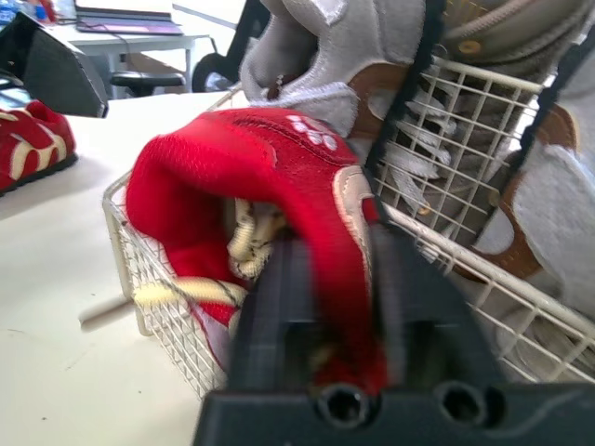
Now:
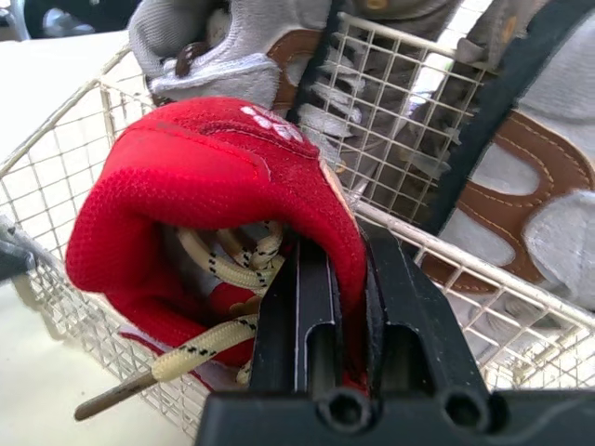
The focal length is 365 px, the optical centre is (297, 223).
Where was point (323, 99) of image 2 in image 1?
[409, 138]
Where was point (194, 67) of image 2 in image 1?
[282, 92]
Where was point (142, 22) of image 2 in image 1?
[253, 61]
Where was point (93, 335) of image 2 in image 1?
[169, 336]
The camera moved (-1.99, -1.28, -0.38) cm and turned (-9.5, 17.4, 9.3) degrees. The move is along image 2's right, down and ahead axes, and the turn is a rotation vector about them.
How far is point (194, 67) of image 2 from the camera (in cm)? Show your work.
In image 1: (282, 92)
Lens distortion: small
Corrected for the turn = (282, 92) rotated by (9.5, -17.4, -9.3) degrees = (129, 20)
Parallax in x = 129 - 194 = -65 px
Pixels from centre = 129 - 297 = -168 px
Depth = (focal length * move right - pixels from centre * move ahead) / parallax = (365 * (-1.99) - (-168) * (-0.38)) / (-65) = (-726.35 - 63.84) / (-65) = -790.19 / (-65) = 12.2 cm
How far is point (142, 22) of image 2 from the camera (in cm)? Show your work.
In image 1: (253, 61)
Lens distortion: small
Corrected for the turn = (253, 61) rotated by (9.5, -17.4, -9.3) degrees = (83, -19)
Parallax in x = 83 - 142 = -59 px
Pixels from centre = 83 - 297 = -214 px
Depth = (focal length * move right - pixels from centre * move ahead) / parallax = (365 * (-1.99) - (-214) * (-0.38)) / (-59) = (-726.35 - 81.32) / (-59) = -807.67 / (-59) = 13.7 cm
